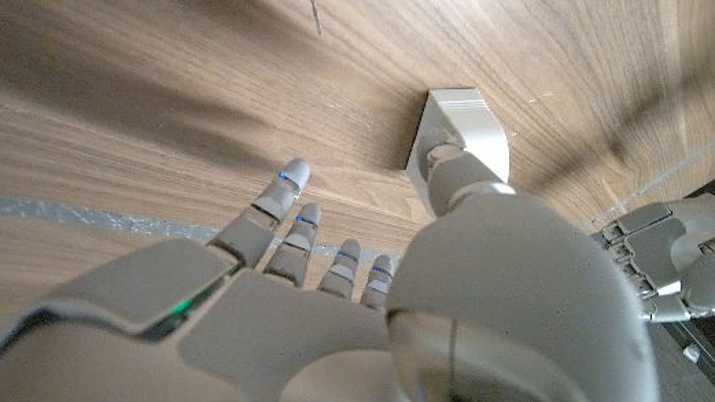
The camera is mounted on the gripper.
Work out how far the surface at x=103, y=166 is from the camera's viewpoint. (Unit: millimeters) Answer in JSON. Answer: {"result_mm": 199}
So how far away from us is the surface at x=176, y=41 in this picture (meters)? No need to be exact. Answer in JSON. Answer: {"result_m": 0.17}
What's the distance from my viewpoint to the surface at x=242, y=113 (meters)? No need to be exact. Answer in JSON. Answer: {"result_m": 0.21}
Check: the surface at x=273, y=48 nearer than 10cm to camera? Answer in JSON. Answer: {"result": false}
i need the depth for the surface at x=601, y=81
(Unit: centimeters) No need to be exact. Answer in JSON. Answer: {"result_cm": 31}
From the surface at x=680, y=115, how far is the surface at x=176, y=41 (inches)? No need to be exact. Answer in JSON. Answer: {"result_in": 22}
